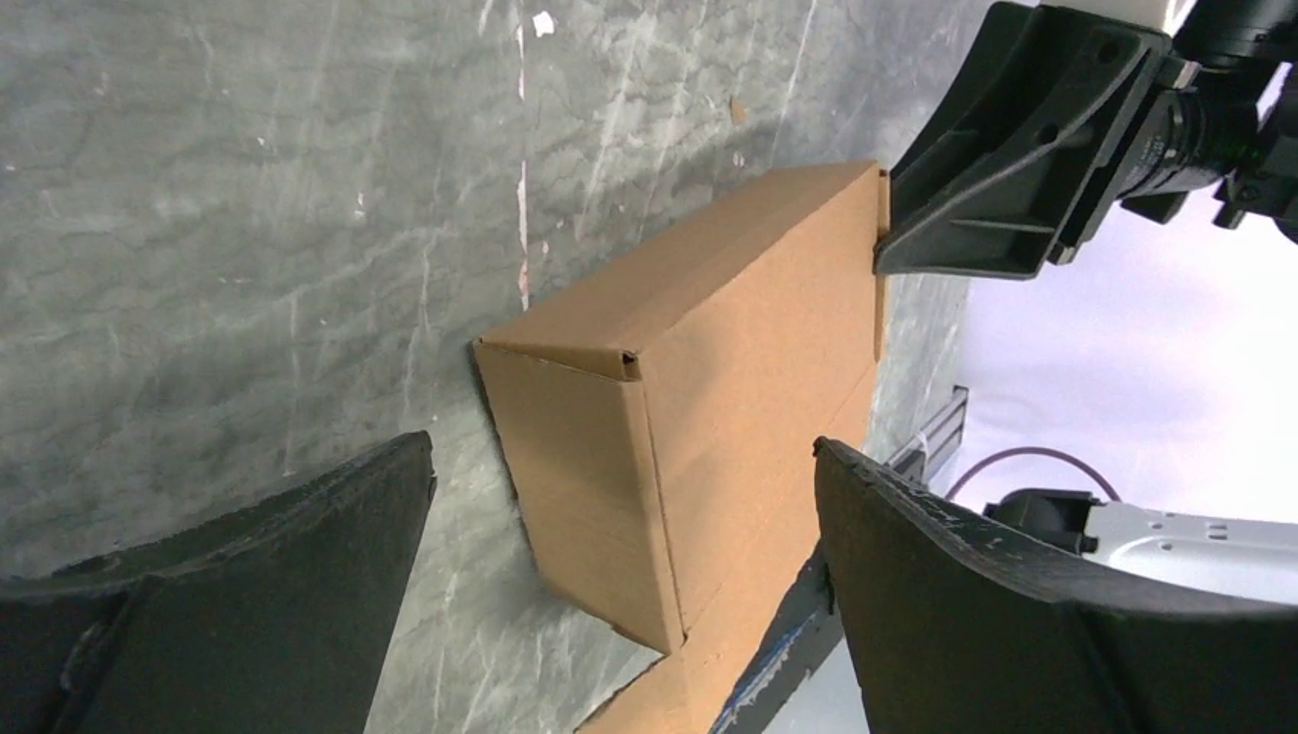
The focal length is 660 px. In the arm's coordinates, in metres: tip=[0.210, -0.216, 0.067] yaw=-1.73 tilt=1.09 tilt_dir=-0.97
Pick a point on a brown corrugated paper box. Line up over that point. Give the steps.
Brown corrugated paper box: at (674, 375)
Where the gripper would land: (459, 405)
Gap right in the picture: about 0.017 m
Gap up in the picture: about 0.014 m
Picture right, in the arm's axes = (cos(yaw), sin(yaw)) = (cos(-1.73), sin(-1.73)) = (-0.159, -0.987)
Picture up, in the arm's axes = (-sin(yaw), cos(yaw)) = (0.987, -0.159)
Move = gap right * picture right + gap up * picture up = 0.017 * (-0.159, -0.987) + 0.014 * (0.987, -0.159) = (0.011, -0.019) m
Target = tip + move = (0.210, -0.216) + (0.011, -0.019) = (0.221, -0.235) m
Length of the move = sqrt(0.011^2 + (-0.019)^2) = 0.022 m
Lined up to begin with (within 0.02 m)? 0.022 >= 0.02, so no
